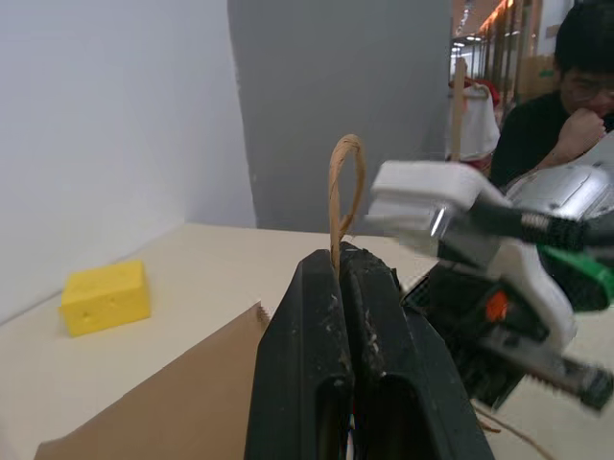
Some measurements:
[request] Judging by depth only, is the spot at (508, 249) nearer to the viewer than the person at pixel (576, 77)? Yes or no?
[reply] Yes.
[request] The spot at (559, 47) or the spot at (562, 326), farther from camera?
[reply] spot at (559, 47)
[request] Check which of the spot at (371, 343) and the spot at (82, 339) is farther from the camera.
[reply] spot at (82, 339)
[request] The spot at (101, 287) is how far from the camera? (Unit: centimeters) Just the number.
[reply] 47.5
